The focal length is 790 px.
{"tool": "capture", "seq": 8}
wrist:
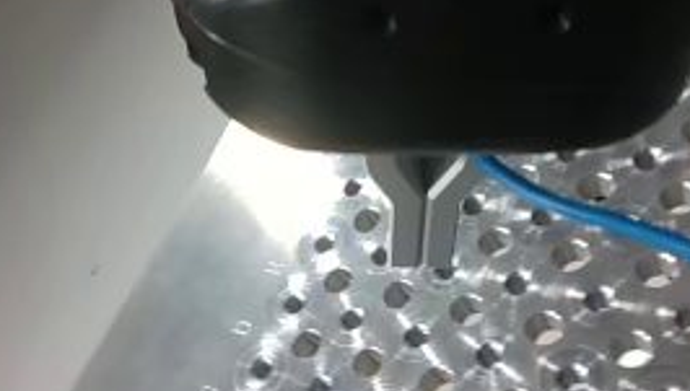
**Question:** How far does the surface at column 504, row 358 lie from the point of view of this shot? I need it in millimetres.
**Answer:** 184 millimetres

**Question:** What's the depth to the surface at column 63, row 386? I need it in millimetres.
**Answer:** 1212 millimetres

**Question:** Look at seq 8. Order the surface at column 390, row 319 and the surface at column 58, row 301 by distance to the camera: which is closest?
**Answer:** the surface at column 390, row 319

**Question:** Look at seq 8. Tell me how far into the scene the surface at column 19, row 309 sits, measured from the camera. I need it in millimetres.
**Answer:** 1364 millimetres

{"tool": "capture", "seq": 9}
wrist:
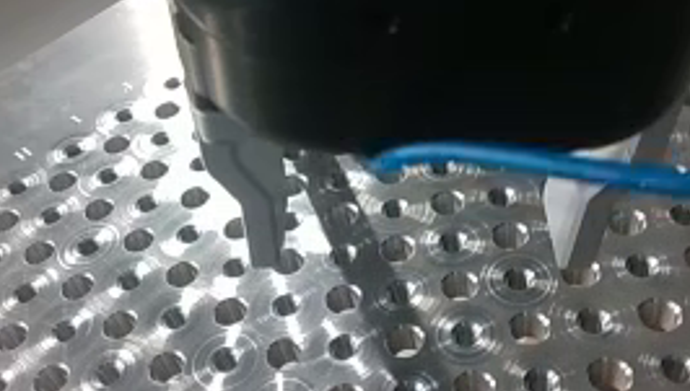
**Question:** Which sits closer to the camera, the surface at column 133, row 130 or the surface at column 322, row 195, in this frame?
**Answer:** the surface at column 322, row 195

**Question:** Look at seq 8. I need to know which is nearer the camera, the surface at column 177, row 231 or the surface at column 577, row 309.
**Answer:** the surface at column 577, row 309

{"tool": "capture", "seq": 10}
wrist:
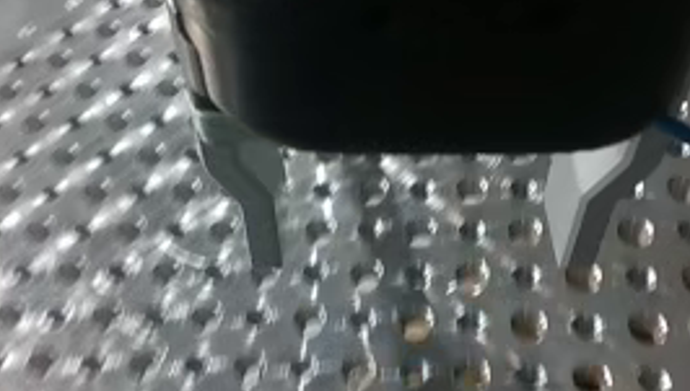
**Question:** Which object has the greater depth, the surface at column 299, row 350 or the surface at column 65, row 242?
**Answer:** the surface at column 65, row 242

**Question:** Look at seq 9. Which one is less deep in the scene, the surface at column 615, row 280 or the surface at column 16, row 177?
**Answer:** the surface at column 615, row 280

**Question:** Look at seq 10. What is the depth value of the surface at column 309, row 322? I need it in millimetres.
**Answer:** 207 millimetres

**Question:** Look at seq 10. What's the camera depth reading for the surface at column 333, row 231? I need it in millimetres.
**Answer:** 222 millimetres

